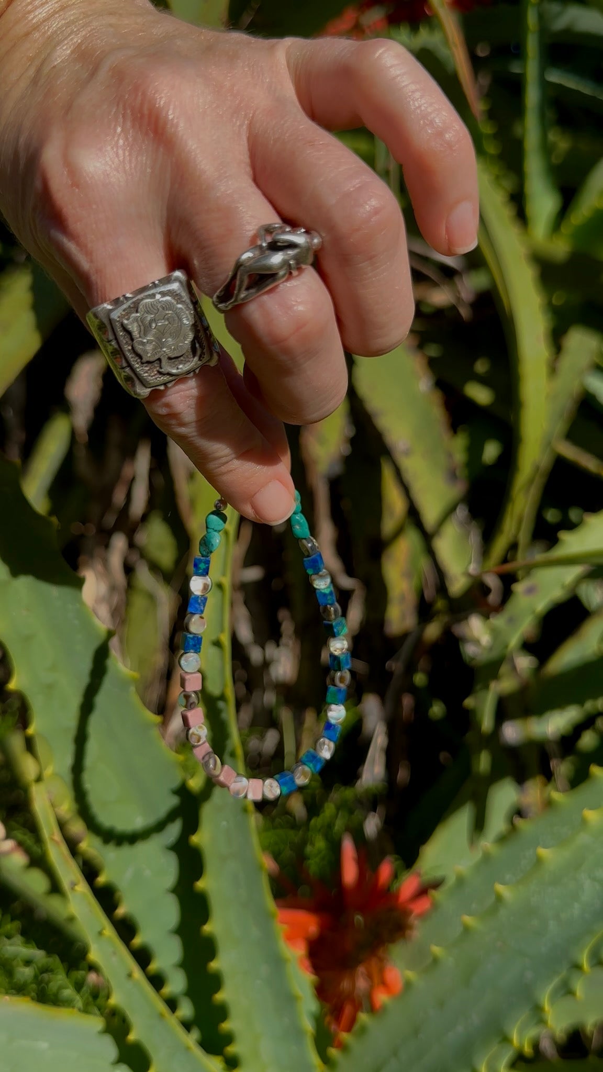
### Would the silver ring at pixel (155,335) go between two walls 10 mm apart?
no

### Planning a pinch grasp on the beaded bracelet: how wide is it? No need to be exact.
around 46 mm

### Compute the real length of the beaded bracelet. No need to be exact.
around 85 mm

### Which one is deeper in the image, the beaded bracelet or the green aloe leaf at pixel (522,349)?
the green aloe leaf

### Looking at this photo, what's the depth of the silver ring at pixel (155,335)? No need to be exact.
around 237 mm

